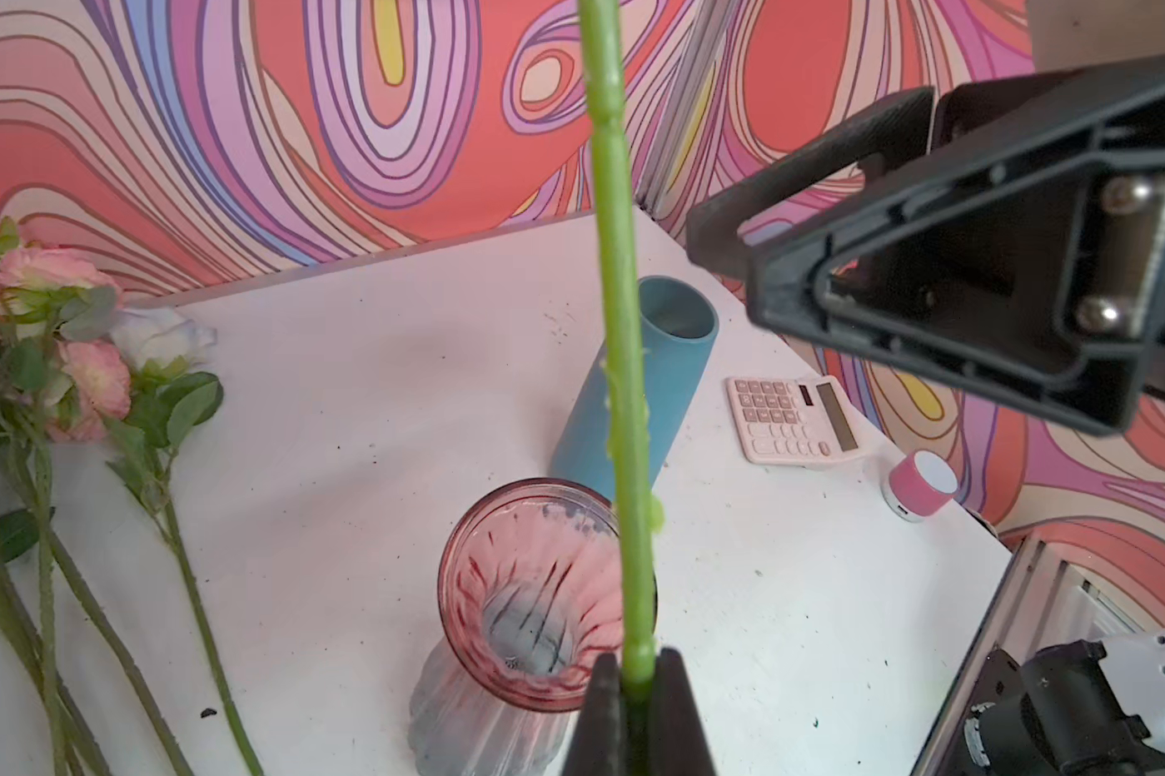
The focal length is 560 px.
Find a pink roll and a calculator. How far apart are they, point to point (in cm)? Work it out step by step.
Pink roll: at (921, 483), depth ≈ 62.5 cm
Calculator: at (794, 425), depth ≈ 66.6 cm
Gap across the image ≈ 14.2 cm
Depth gap = 66.6 − 62.5 = 4.1 cm
Total distance = √(gap across the image² + depth gap²) = √(14.2² + 4.1²) = 14.8 cm
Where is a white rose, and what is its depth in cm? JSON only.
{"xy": [161, 337], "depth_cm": 45.1}
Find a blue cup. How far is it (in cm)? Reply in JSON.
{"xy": [671, 351], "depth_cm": 39.1}
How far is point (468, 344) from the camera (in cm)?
61.9
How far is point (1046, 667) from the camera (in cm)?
42.6
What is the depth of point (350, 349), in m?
0.564
